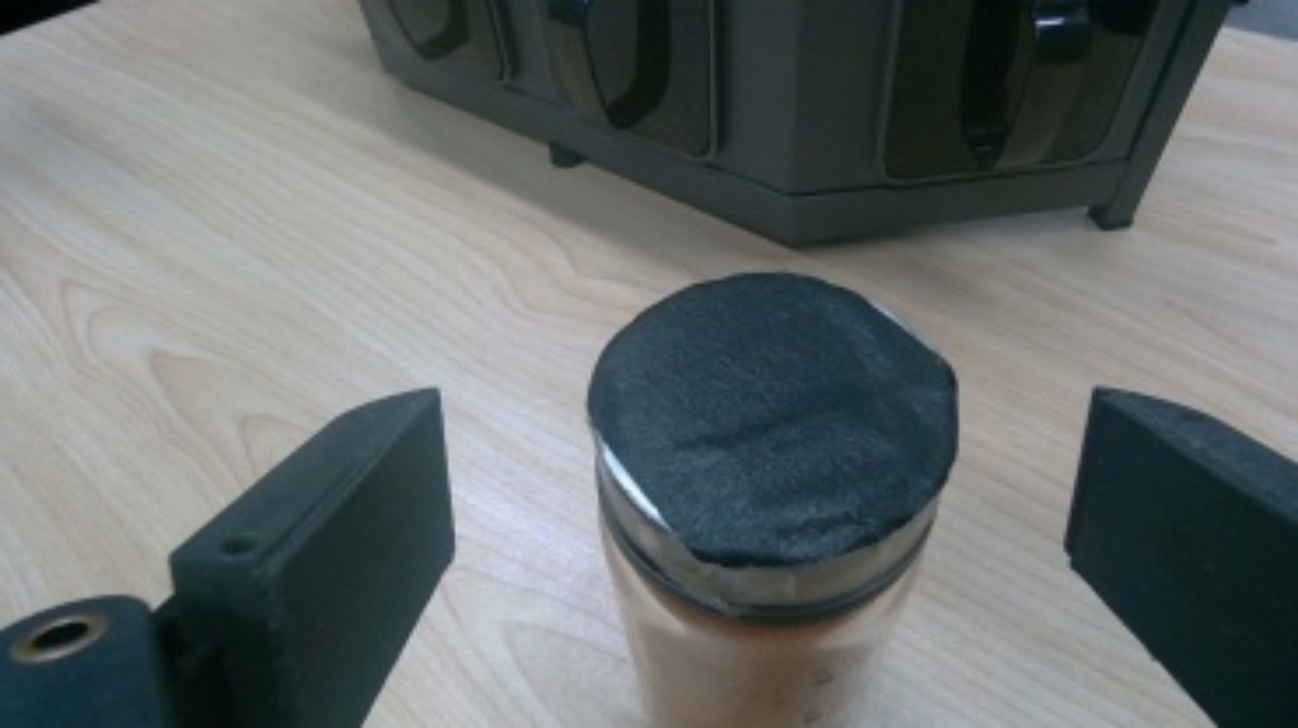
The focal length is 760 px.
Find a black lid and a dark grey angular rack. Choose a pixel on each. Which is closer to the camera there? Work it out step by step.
Black lid: at (767, 411), depth ≈ 11.7 cm
Dark grey angular rack: at (795, 113), depth ≈ 25.9 cm
Compare the depths: 11.7 < 25.9
Closer to the camera: black lid
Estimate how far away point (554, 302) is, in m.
0.299
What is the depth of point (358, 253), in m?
0.324
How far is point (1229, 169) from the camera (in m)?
0.335
